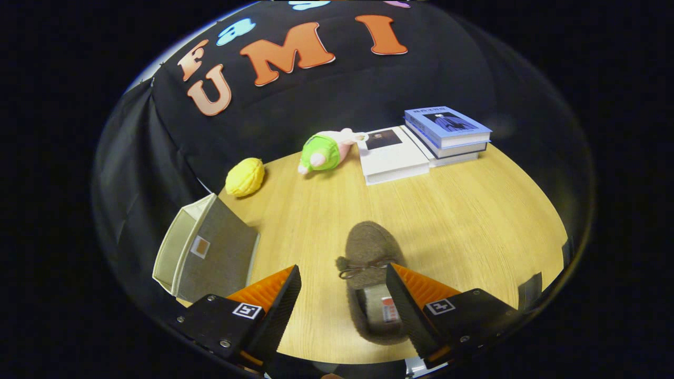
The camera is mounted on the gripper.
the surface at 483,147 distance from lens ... 28.6 cm
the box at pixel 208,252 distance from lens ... 22.3 cm
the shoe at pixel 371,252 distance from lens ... 19.6 cm
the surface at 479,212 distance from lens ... 24.5 cm
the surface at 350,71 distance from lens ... 48.8 cm
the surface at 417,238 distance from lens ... 26.4 cm
